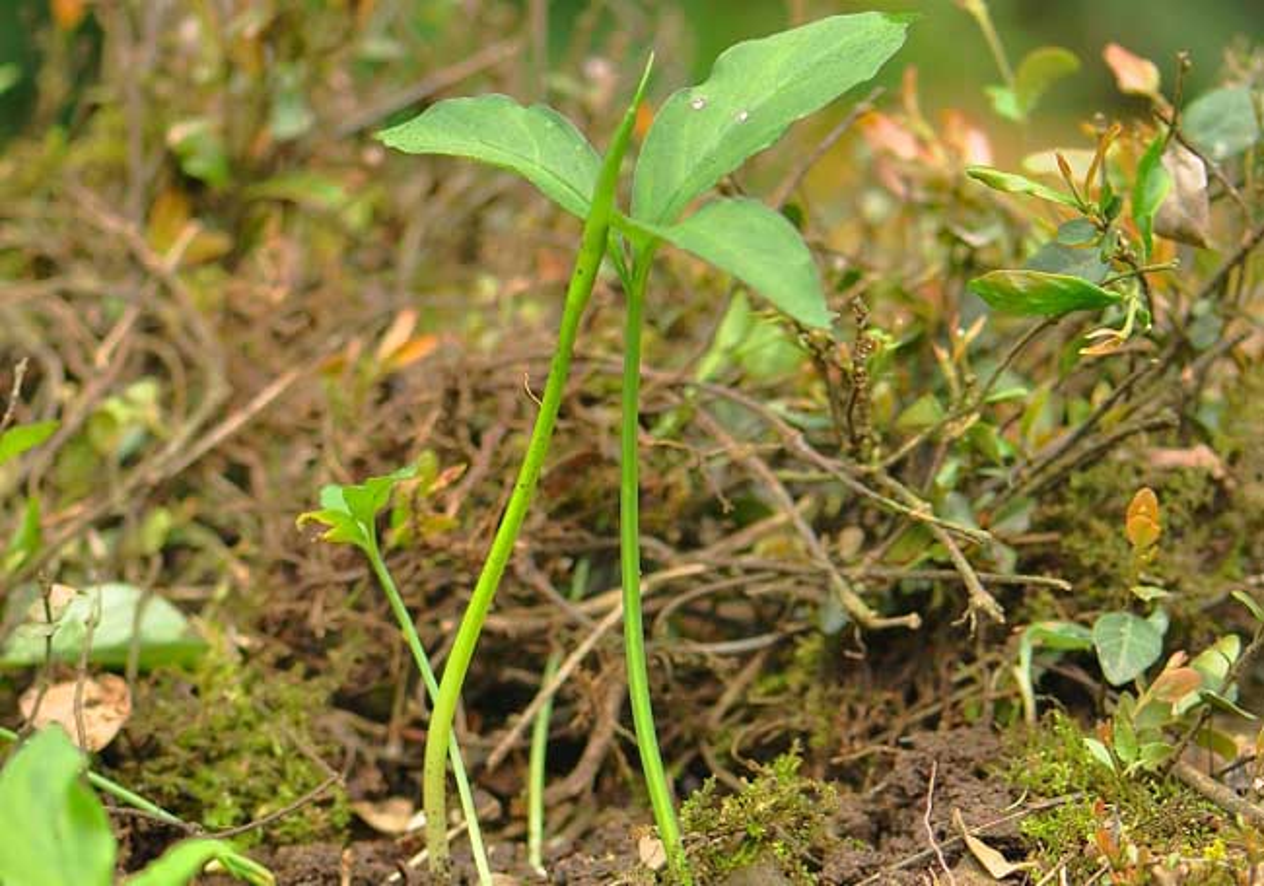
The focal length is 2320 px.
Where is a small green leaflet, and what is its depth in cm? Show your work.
Location: (753, 105)
Opposite edges: (632, 189), (893, 16)
Size in the image = √((893 − 632)² + (189 − 16)²) = 313 px
Physical size ≈ 4.9 cm
Depth = focal length × physical size / size in the image = 2320 × 4.9 / 313 = 36.3 cm
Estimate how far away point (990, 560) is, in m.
0.444
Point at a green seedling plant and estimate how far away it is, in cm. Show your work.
Location: (632, 247)
Opposite edges: (446, 871), (732, 49)
Size in the image = √((732 − 446)² + (871 − 49)²) = 870 px
Physical size ≈ 13.7 cm
Depth = focal length × physical size / size in the image = 2320 × 13.7 / 870 = 36.5 cm
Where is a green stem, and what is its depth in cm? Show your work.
Location: (522, 494)
Opposite edges: (434, 873), (650, 57)
Size in the image = √((650 − 434)² + (873 − 57)²) = 844 px
Physical size ≈ 13.7 cm
Depth = focal length × physical size / size in the image = 2320 × 13.7 / 844 = 37.7 cm
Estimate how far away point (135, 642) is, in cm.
47.2
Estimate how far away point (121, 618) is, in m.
0.485
